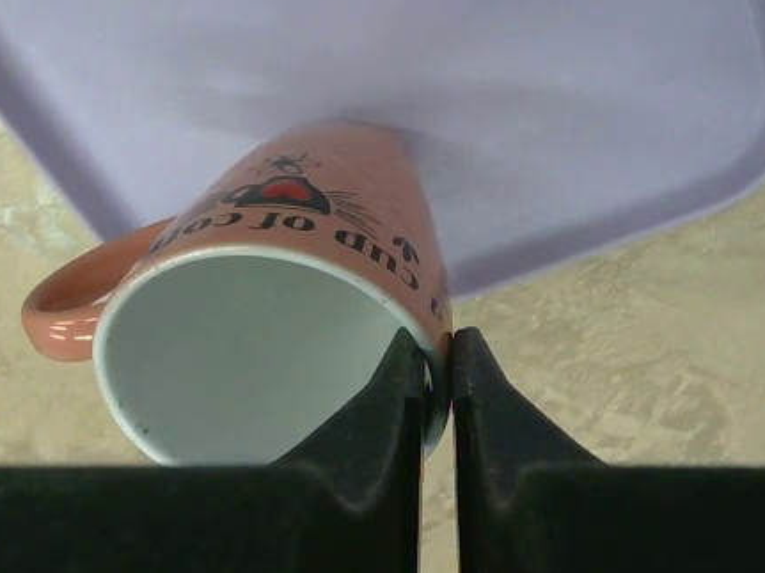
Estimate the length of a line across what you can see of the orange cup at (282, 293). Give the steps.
Actual span: about 9.5 cm
Endpoints: (24, 316), (445, 280)
Span in pixels = sqrt((445 - 24)^2 + (316 - 280)^2) = 423 px
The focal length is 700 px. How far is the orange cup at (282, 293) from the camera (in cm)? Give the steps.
Distance from the camera = focal length * actual span / span in pixels = 700 * 9.5 / 423 = 15.7 cm
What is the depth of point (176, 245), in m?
0.12
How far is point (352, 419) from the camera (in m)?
0.09
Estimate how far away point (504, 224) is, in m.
0.23
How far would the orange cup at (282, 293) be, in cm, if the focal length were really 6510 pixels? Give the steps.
Distance from the camera = focal length * actual span / span in pixels = 6510 * 9.5 / 423 = 146.2 cm
